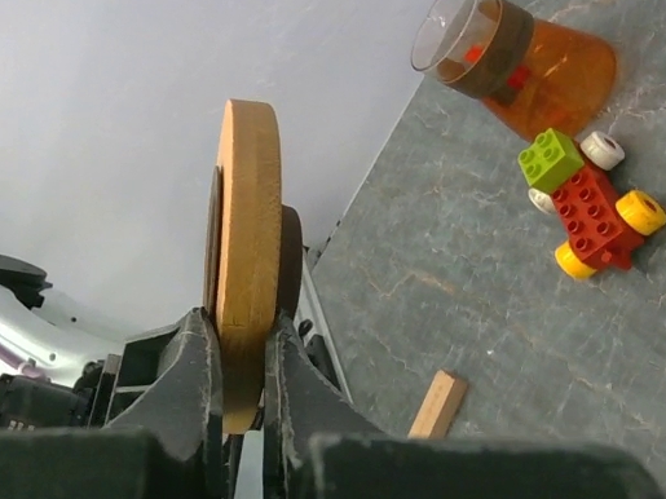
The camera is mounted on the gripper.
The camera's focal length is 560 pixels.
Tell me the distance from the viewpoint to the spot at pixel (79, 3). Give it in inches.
26.1 in.
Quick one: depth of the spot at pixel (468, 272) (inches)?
20.3 in.
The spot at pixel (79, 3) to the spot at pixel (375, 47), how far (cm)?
38.6 cm.
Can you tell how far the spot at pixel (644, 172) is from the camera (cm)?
39.7 cm.
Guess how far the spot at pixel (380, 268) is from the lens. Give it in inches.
25.7 in.
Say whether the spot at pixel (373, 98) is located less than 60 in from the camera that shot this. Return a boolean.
True
